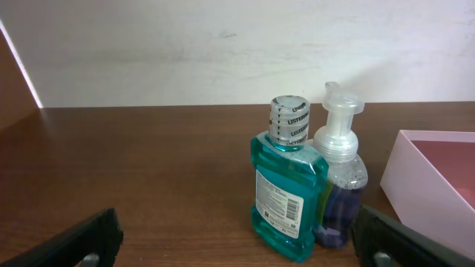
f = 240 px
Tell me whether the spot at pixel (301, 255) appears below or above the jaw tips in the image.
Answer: below
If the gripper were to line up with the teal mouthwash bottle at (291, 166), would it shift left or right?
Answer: right
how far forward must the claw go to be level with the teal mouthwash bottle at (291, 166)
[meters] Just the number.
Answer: 0.096
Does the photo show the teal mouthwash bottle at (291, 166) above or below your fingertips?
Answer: above
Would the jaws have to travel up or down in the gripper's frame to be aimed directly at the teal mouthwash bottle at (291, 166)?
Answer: down
